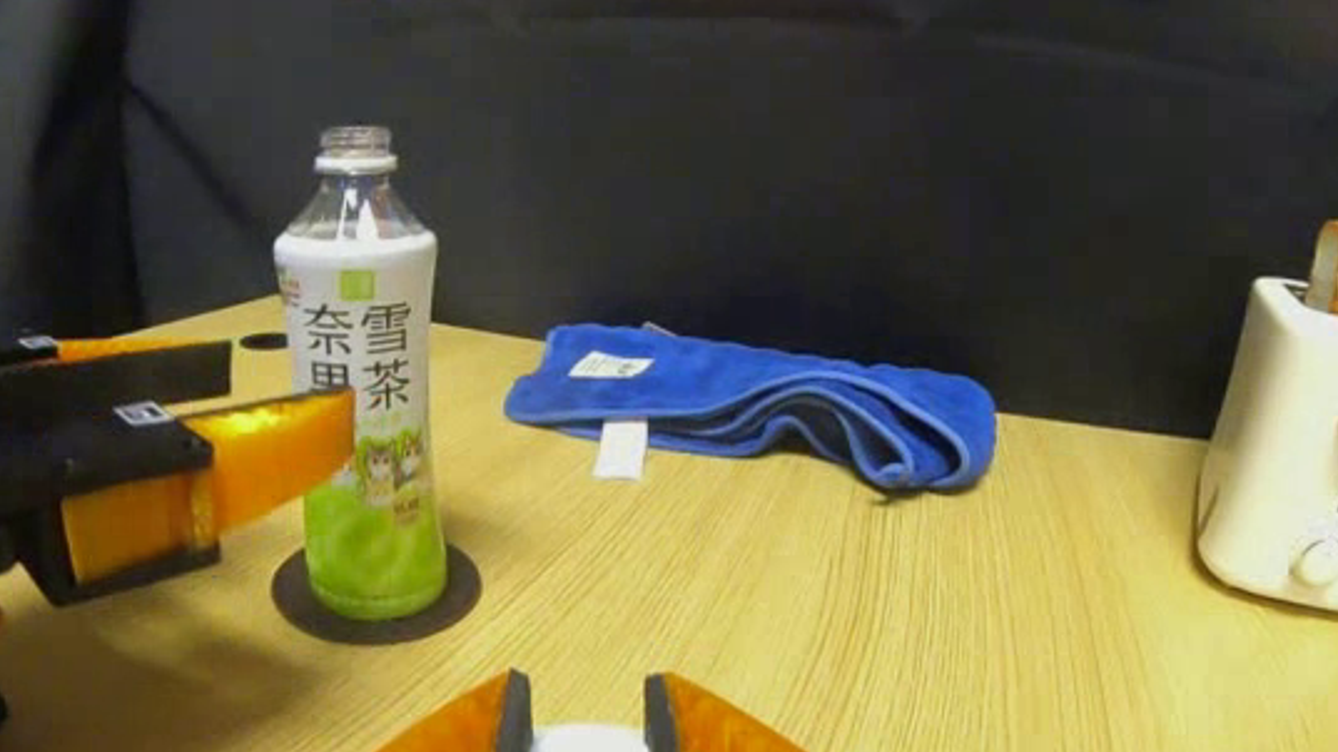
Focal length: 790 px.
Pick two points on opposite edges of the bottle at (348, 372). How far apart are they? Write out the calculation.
True size ≈ 4.5 cm
Endpoints: (294, 375), (426, 370)
Size in the image = √((426 − 294)² + (375 − 370)²) = 132 px
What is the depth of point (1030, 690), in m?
0.24
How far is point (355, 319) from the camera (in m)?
0.25
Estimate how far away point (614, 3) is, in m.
0.56
